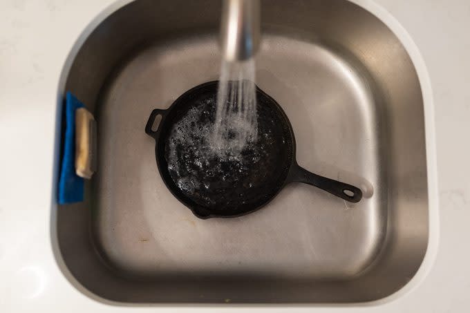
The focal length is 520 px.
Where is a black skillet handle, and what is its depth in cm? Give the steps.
Pixel: (326, 184)
Endpoints: (291, 171), (361, 197)
Apparent size = sqrt((361 - 291)**2 + (197 - 171)**2) = 75 px
Physical size ~ 13.0 cm
Distance = focal length * physical size / apparent size = 520 * 13.0 / 75 = 90.1 cm
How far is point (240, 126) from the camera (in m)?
0.912
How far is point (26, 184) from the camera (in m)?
0.764
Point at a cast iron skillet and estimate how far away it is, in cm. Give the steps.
Pixel: (226, 176)
Endpoints: (145, 130), (361, 193)
Apparent size = sqrt((361 - 145)**2 + (193 - 130)**2) = 225 px
Physical size ~ 39.3 cm
Distance = focal length * physical size / apparent size = 520 * 39.3 / 225 = 90.8 cm
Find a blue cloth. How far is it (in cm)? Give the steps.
Pixel: (68, 157)
Endpoints: (68, 202), (70, 92)
Apparent size = sqrt((70 - 68)**2 + (202 - 92)**2) = 110 px
Physical size ~ 16.7 cm
Distance = focal length * physical size / apparent size = 520 * 16.7 / 110 = 78.9 cm
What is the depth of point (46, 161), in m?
0.768
